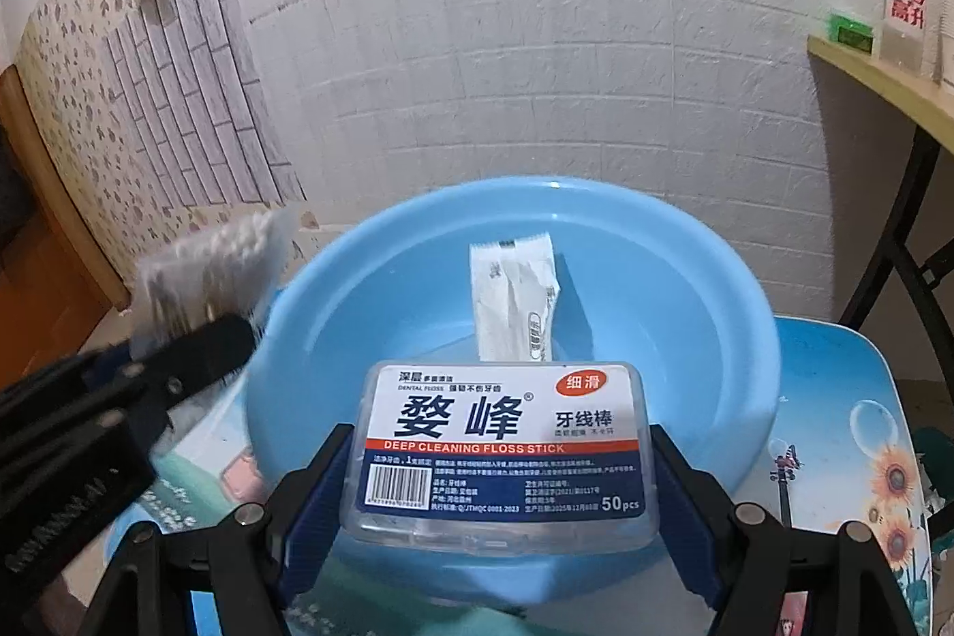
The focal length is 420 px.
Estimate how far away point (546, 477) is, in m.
0.094
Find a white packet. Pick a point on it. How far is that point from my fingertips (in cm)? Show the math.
Where the fingertips would meet: at (501, 430), depth ≈ 12.9 cm
White packet: at (514, 313), depth ≈ 20.9 cm
Ahead = object depth - fingertip depth = 20.9 - 12.9 = 8.0 cm
Right of the fingertips ≈ 0.7 cm
Down from the fingertips ≈ -3.7 cm
Straight-line distance = sqrt(ahead^2 + right^2 + down^2) = sqrt(8.0^2 + 0.7^2 + (-3.7)^2) = 8.8 cm
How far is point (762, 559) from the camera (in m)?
0.055
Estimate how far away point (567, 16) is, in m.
0.438
